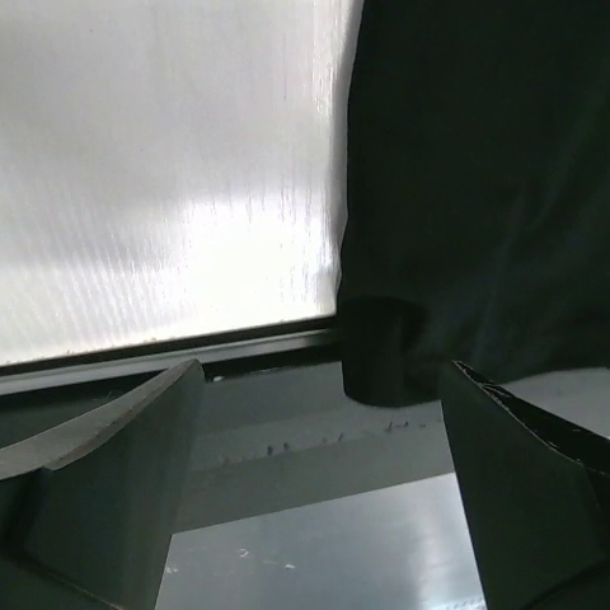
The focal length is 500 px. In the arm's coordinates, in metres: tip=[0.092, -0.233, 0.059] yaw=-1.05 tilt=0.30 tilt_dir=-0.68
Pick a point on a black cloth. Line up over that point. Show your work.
Black cloth: pixel (538, 164)
Spot straight below the gripper: (276, 269)
Error right in the image ≈ 0.093 m
Error up in the image ≈ 0.034 m
Image right, in the arm's axes = (cos(yaw), sin(yaw)) = (cos(-1.05), sin(-1.05)) = (0.498, -0.867)
Image up, in the arm's axes = (-sin(yaw), cos(yaw)) = (0.867, 0.498)
Move = error right × image right + error up × image up = 0.093 × (0.498, -0.867) + 0.034 × (0.867, 0.498) = (0.076, -0.064) m
New position = tip + move = (0.092, -0.233) + (0.076, -0.064) = (0.168, -0.297) m
Distance to move = √(0.076² + (-0.064)²) = 0.099 m
Lined up before moving (within 0.02 m)? 0.099 ≥ 0.02, so no
